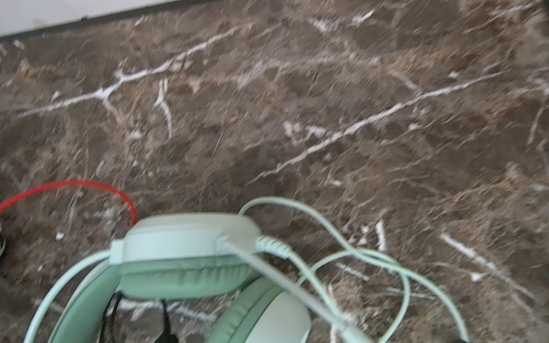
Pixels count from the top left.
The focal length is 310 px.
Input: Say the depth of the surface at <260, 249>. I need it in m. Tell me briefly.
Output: About 0.215 metres from the camera.
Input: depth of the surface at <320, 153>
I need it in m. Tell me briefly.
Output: Around 0.300 metres.
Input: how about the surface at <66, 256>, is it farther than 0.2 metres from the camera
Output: Yes.
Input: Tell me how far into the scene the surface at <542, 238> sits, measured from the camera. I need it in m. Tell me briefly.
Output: Somewhere near 0.245 metres.
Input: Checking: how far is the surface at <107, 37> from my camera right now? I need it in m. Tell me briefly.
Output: About 0.386 metres from the camera.
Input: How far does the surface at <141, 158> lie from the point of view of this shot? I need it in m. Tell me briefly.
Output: The depth is 0.327 metres.
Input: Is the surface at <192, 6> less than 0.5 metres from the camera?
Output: Yes.
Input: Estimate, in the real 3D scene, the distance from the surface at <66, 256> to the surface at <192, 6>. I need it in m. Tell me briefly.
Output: ~0.293 metres
